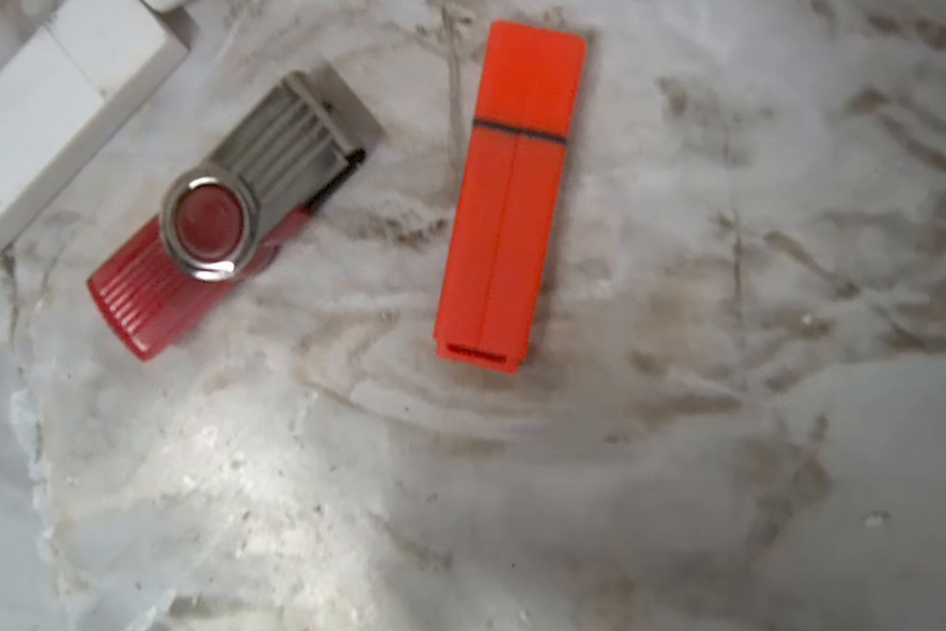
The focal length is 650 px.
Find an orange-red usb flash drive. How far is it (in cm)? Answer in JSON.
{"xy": [510, 178], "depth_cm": 11.1}
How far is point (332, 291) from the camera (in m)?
0.122
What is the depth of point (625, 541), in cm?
12.0
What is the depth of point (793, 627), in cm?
11.9
